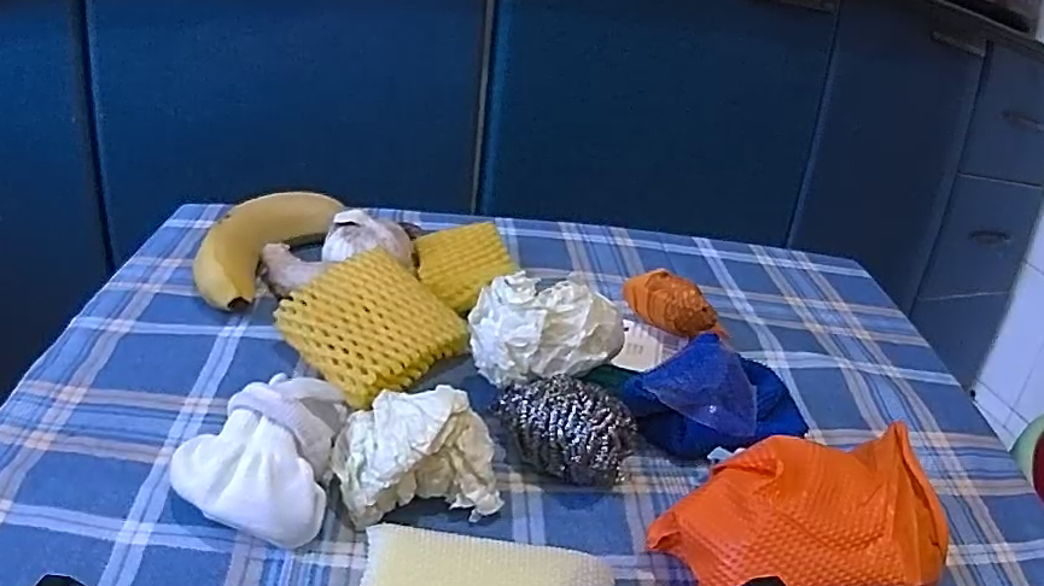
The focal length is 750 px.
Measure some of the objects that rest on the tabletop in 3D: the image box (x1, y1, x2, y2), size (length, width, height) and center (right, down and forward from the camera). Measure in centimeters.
- white cloth: [169, 376, 348, 549], [5.9, 5.8, 4.3], [-10.0, 6.4, 26.4] cm

